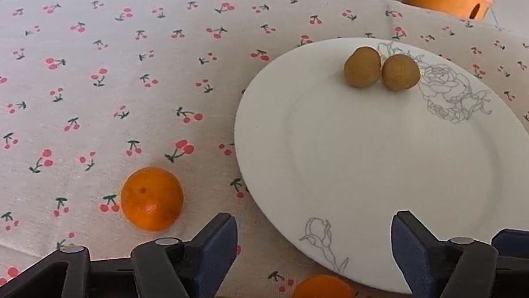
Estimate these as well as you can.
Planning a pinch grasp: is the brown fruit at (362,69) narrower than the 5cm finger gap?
Yes.
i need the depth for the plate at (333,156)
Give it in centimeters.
26cm.
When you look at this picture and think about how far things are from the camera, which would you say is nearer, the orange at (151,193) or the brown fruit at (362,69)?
The orange.
